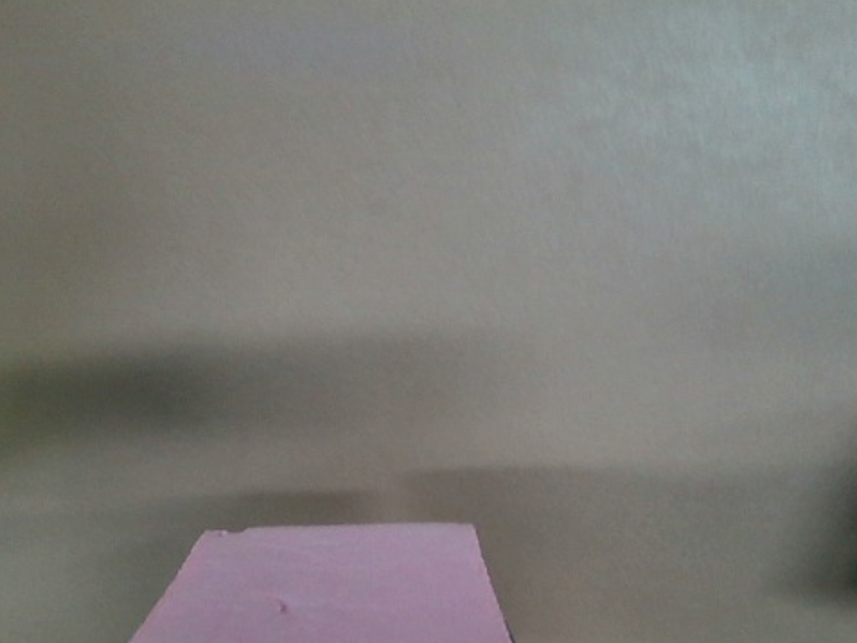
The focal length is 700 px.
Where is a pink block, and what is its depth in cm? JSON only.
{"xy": [290, 625], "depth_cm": 11.7}
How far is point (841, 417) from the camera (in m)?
0.207
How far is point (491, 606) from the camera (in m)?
0.124
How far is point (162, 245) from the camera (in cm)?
22.7
